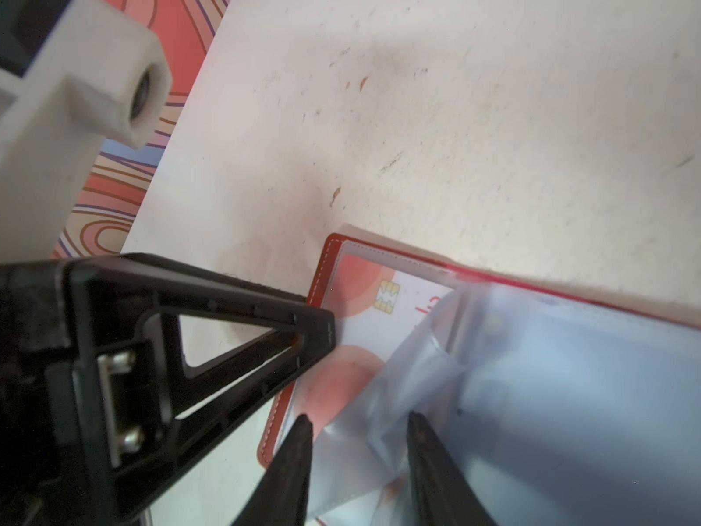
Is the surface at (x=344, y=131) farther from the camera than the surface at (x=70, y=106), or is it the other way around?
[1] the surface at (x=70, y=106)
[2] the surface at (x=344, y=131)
[2]
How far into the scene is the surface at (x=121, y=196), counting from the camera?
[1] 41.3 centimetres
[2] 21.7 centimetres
[1]
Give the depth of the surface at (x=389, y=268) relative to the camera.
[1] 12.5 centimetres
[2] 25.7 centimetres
[1]
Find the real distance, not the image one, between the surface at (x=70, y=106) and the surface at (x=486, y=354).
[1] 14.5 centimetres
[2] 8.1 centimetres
[1]
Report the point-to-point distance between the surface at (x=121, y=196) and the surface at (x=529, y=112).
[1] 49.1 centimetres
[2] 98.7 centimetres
[1]
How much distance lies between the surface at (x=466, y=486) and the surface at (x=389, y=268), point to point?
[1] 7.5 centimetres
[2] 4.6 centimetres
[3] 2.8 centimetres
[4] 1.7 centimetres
[1]
